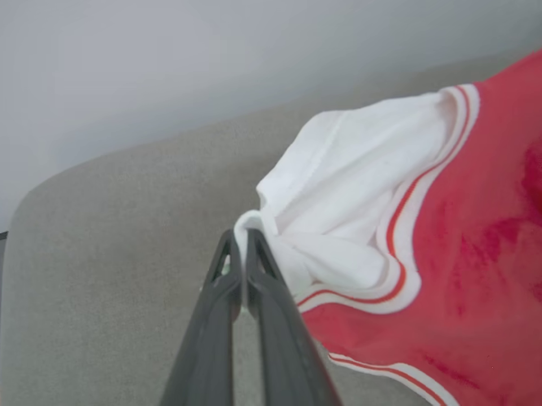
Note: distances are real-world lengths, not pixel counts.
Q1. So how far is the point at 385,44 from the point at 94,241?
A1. 51.3 cm

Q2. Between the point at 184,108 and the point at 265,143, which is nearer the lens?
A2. The point at 265,143

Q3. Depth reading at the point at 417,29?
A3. 44.3 cm

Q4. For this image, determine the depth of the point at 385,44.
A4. 45.4 cm

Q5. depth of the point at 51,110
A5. 39.2 cm

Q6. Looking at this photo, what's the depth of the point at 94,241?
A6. 29.7 cm

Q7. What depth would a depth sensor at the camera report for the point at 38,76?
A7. 34.0 cm

